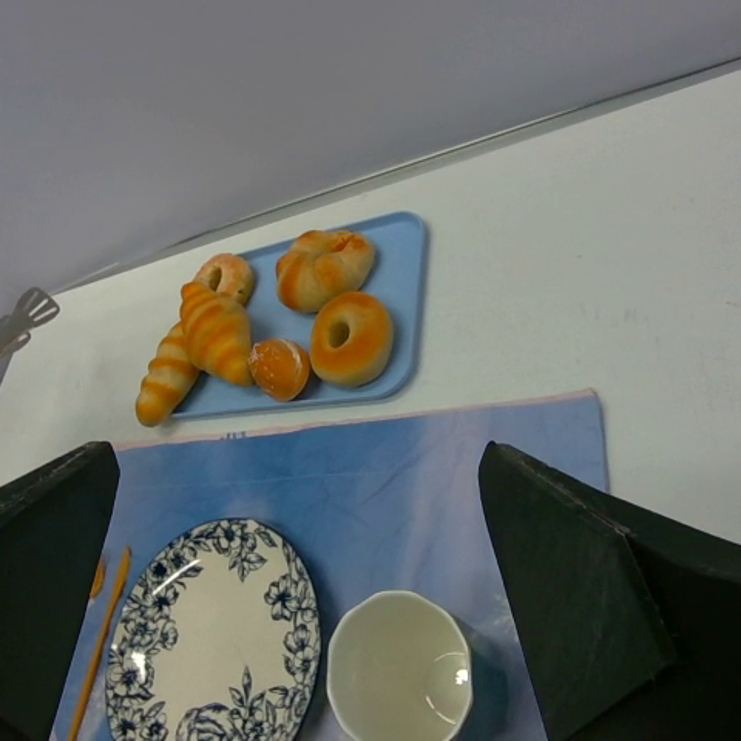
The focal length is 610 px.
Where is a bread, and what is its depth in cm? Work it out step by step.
Location: (324, 266)
Endpoints: (276, 291), (367, 241)
Size in the image = √((367 - 276)² + (291 - 241)²) = 104 px
Physical size ≈ 10.7 cm
Depth = focal length · physical size / size in the image = 610 · 10.7 / 104 = 62.8 cm
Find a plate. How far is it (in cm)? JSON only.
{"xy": [215, 647], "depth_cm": 50.4}
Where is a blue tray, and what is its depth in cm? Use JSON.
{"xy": [397, 232], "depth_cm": 64.2}
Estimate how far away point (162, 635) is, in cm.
53.7
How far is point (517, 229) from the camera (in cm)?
56.6
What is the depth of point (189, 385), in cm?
67.0
